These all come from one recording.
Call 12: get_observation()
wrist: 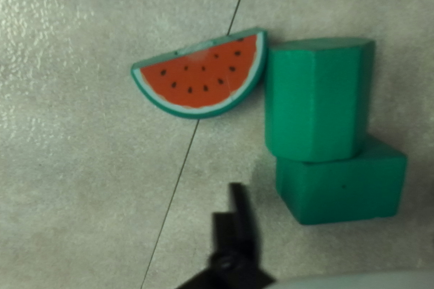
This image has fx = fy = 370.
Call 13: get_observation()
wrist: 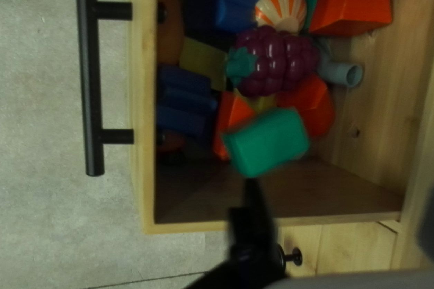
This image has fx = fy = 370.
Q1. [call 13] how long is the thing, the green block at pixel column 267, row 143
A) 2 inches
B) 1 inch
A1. A) 2 inches

